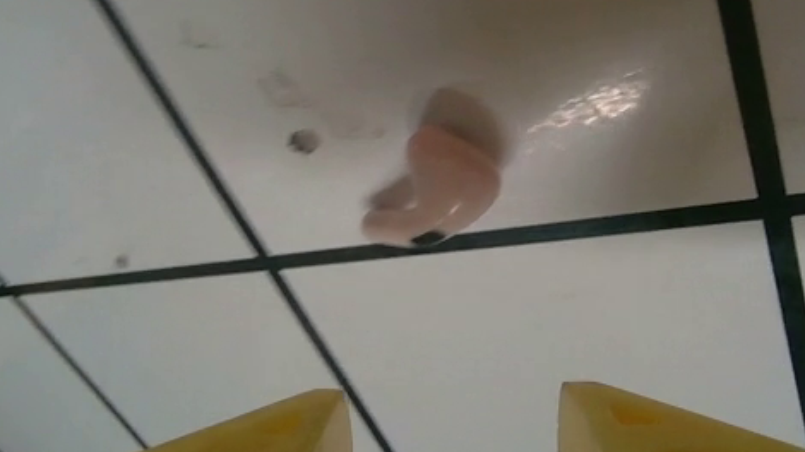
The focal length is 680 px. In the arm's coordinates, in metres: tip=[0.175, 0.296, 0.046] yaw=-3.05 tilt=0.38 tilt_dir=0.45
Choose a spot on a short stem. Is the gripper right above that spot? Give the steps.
Short stem: at (439, 184)
Going straight down, the gripper lands at: (523, 253)
Gap right in the image ≈ -0.014 m
Gap up in the image ≈ 0.016 m
Image right, in the arm's axes = (cos(yaw), sin(yaw)) = (cos(-3.05), sin(-3.05)) = (-0.996, -0.091)
Image up, in the arm's axes = (-sin(yaw), cos(yaw)) = (0.091, -0.996)
Move = gap right · image right + gap up · image up = -0.014 · (-0.996, -0.091) + 0.016 · (0.091, -0.996) = (0.015, -0.015) m
Goal = tip + move = (0.175, 0.296) + (0.015, -0.015) = (0.190, 0.281) m
Length of the move = √(0.015² + (-0.015)²) = 0.021 m
Lined up (within 0.02 m)? 0.021 ≥ 0.02, so no
